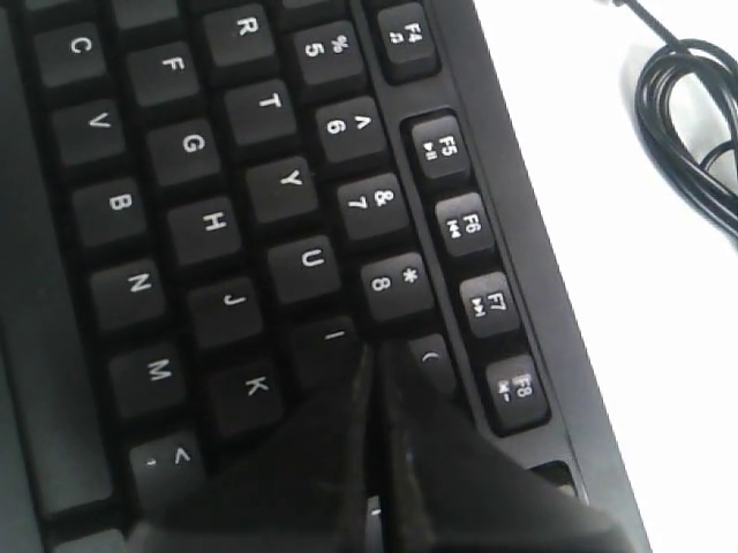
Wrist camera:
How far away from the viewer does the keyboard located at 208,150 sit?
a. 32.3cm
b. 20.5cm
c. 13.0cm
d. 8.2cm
c
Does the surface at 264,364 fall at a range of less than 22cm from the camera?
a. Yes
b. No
a
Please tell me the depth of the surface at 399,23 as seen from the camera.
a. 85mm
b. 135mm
b
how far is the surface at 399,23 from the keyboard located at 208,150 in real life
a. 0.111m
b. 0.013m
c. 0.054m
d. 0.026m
c
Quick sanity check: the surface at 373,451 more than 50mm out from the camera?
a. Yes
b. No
a
